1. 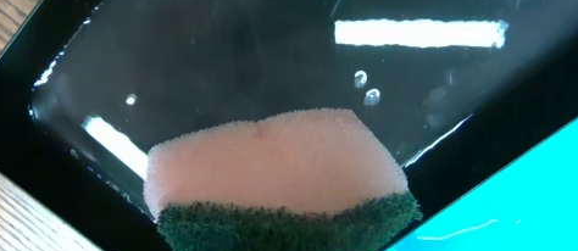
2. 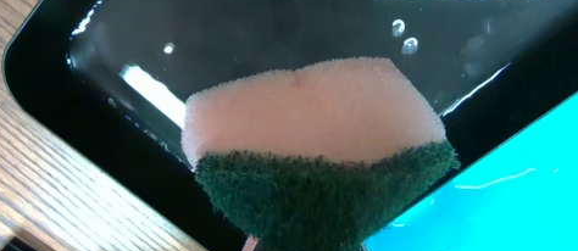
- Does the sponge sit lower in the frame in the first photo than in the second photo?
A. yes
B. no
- A.
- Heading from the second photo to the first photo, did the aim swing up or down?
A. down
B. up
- B.
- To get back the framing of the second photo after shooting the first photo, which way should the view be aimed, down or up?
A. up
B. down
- B.
